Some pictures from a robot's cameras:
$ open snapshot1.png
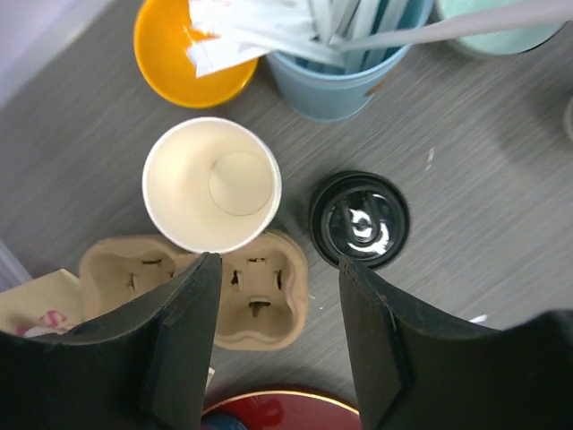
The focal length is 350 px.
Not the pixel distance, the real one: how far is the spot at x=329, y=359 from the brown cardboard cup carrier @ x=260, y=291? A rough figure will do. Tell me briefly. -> My estimate is 115 millimeters.
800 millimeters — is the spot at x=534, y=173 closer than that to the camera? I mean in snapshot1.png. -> yes
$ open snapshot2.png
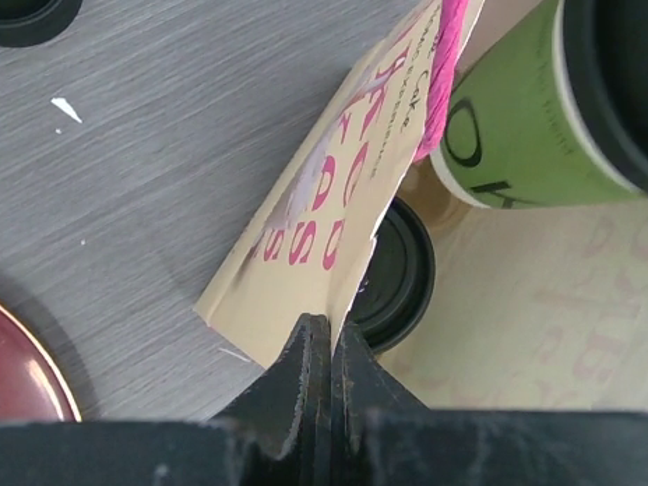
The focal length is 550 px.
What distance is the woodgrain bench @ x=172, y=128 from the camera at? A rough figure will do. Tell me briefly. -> Depth: 375 millimeters.
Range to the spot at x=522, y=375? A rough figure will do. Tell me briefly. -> That's 239 millimeters.
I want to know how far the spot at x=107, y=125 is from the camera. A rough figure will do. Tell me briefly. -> Roughly 365 millimeters from the viewpoint.
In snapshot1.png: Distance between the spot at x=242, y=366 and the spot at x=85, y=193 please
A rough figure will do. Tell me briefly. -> They're about 260 millimeters apart.
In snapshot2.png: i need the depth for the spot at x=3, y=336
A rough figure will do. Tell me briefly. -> The camera is 340 millimeters from the spot at x=3, y=336.
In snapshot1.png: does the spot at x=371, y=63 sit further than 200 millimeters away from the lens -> yes
